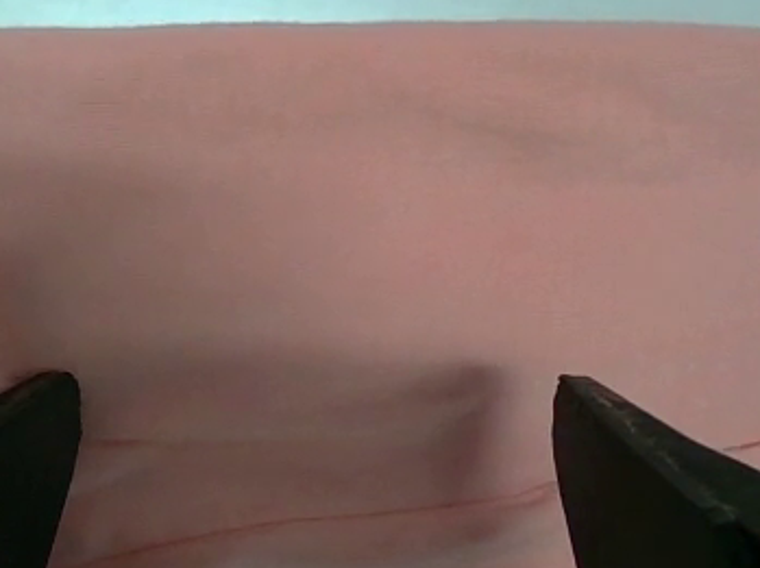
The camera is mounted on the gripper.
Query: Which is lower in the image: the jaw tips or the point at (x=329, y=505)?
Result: The point at (x=329, y=505) is lower in the image.
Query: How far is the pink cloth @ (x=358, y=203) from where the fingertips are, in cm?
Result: Close to 3.6 centimetres.
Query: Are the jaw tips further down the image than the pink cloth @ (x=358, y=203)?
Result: Yes.
